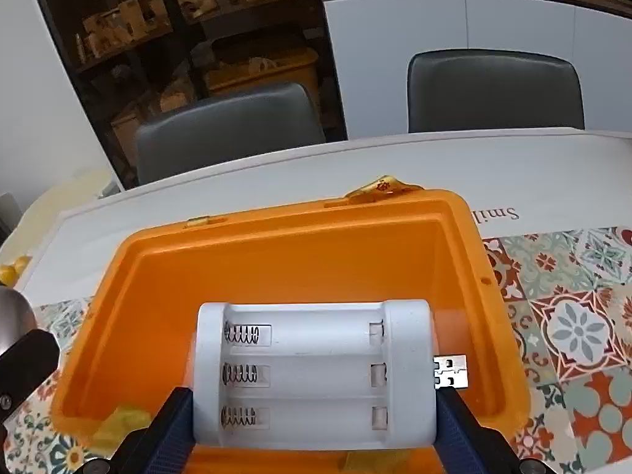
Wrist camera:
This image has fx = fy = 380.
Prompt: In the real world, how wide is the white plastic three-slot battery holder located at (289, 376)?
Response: 0.046 m.

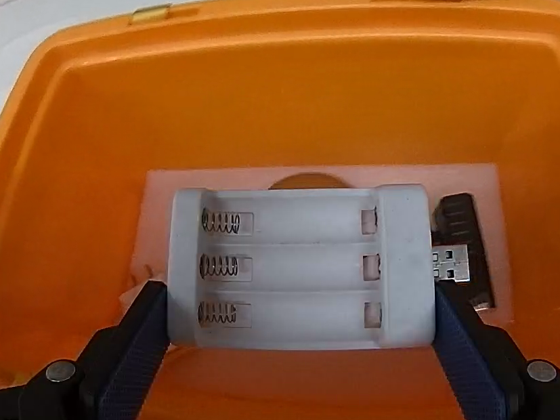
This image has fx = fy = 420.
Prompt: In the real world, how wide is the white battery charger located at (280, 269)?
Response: 0.046 m.

